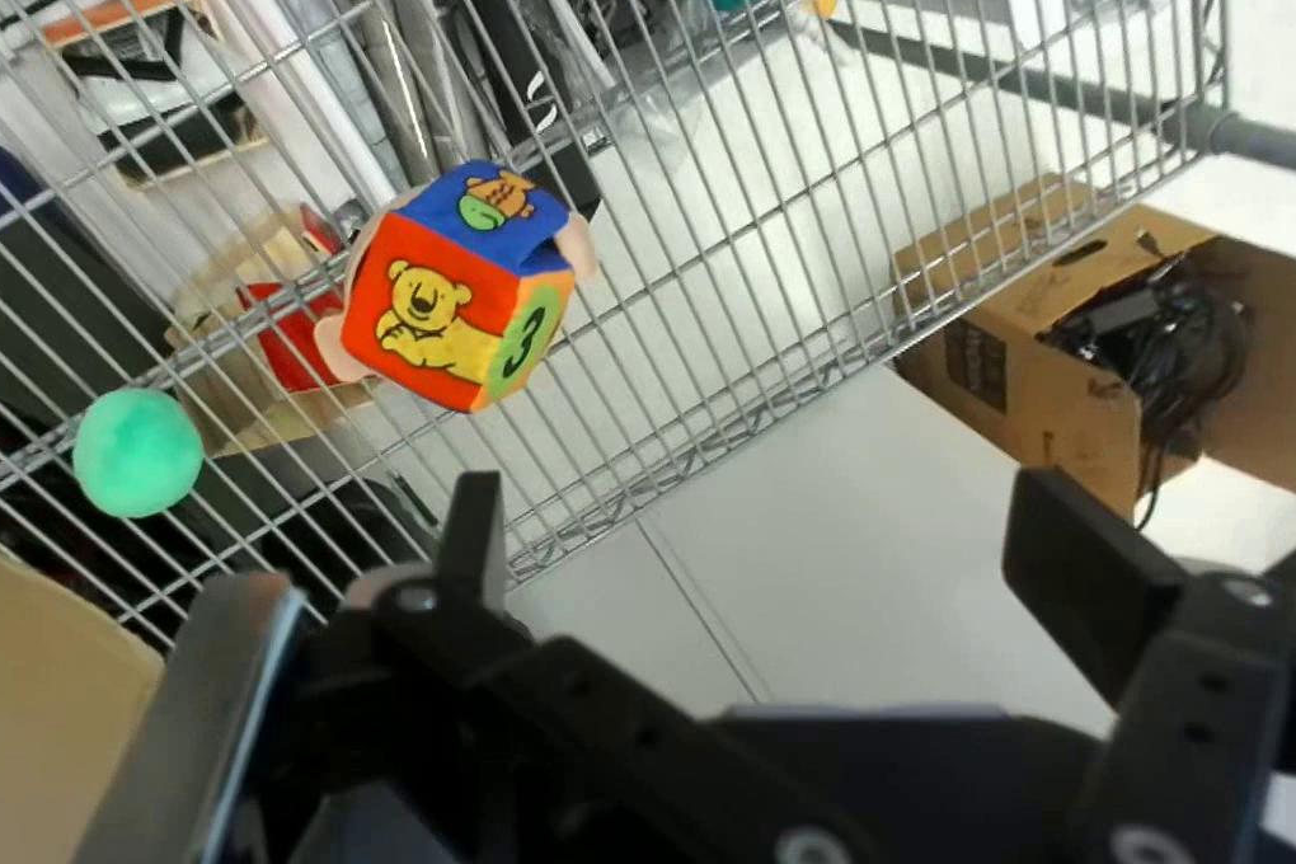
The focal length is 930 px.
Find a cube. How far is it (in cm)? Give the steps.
Location: (455, 294)
Opposite edges: (396, 384), (528, 179)
Apparent size = sqrt((528 - 396)^2 + (384 - 179)^2) = 244 px
Actual size ≈ 12.5 cm
Depth = focal length * actual size / apparent size = 930 * 12.5 / 244 = 47.6 cm
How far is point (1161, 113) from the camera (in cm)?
70.4
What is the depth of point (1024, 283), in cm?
136.2
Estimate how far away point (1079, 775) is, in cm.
8.8
